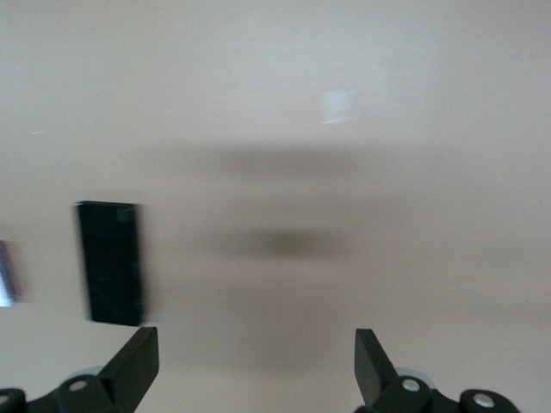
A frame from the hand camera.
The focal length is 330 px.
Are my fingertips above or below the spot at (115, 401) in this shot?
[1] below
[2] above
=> 2
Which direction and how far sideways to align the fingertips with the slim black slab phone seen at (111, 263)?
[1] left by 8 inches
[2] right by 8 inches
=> 1
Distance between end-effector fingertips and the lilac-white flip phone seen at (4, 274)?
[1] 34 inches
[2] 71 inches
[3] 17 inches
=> 3
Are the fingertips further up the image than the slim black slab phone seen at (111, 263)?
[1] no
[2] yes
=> 1
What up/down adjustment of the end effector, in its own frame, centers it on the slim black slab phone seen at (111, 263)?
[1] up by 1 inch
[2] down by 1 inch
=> 2
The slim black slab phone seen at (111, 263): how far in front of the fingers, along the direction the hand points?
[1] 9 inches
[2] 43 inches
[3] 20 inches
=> 1
